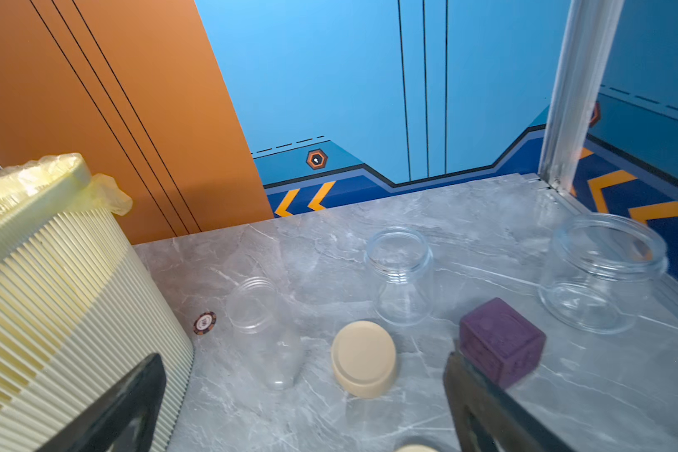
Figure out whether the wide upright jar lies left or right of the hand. Right.
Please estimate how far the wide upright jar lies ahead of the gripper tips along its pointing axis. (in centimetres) ~16.2 centimetres.
